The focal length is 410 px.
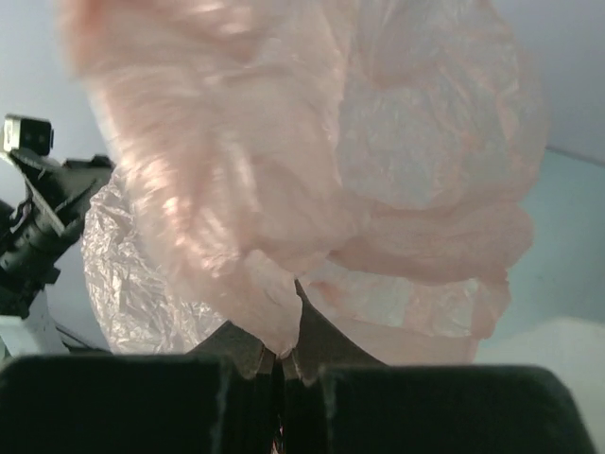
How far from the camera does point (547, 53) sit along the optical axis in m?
0.705

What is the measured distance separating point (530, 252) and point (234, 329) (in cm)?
76.9

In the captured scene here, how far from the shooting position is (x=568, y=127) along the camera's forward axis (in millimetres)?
781

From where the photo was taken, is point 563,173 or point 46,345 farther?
point 563,173

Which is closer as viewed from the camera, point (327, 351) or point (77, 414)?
point (77, 414)

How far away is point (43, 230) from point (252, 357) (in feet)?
1.438

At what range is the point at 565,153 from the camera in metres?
0.837

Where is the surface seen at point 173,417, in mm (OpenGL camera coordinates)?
(-10, -14, -29)

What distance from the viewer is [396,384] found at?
32 millimetres

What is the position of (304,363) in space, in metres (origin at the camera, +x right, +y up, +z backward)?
(0.000, -0.023, -0.069)

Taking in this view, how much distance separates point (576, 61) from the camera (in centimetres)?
67.1

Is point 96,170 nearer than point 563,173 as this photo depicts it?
Yes

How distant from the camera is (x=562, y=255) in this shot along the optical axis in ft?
2.299

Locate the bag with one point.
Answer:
[305,161]

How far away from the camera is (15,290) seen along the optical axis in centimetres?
44.8

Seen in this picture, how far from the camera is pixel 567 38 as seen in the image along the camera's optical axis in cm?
65.3

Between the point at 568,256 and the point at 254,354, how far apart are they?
0.768m

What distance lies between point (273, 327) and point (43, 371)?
6.0 cm
